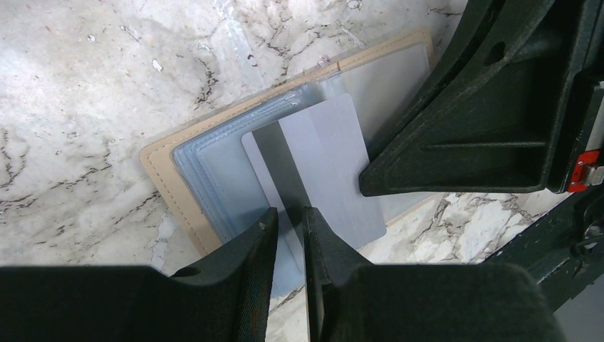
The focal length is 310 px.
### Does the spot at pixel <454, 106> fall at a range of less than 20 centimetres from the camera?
Yes

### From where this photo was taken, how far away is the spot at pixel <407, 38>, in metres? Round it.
0.17

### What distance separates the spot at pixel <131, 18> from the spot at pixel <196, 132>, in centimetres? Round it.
5

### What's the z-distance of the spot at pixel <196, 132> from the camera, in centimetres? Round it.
14

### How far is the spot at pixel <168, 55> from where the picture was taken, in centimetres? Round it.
13

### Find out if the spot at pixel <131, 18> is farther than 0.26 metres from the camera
No

